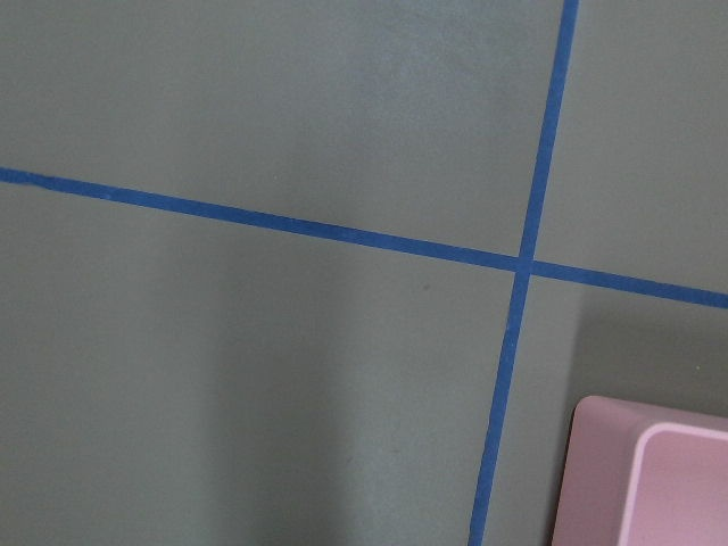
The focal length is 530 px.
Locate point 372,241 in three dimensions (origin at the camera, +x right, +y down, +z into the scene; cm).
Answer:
(0.5, -2.0, 36.1)

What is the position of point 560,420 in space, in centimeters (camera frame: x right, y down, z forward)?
(13.2, 10.1, 35.8)

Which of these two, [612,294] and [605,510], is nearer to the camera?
[605,510]

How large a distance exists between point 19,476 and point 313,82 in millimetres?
342

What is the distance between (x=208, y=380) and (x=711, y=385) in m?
0.343

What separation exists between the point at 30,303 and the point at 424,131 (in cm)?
29.8

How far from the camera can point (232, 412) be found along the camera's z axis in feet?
1.188

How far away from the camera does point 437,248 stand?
1.180 feet

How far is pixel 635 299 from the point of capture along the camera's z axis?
0.357m

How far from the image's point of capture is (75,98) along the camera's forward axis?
1.198 feet

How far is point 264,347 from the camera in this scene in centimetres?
36.2

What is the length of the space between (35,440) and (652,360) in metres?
0.428

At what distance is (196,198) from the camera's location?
1.192 ft

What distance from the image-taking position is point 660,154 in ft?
1.170

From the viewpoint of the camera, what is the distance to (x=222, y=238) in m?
0.363

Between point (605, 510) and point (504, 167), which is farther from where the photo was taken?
point (504, 167)

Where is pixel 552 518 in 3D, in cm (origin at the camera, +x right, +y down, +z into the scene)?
(12.7, 16.8, 35.7)

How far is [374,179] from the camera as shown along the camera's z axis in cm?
36.1

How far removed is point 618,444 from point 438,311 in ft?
0.438

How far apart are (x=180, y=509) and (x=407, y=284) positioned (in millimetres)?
220
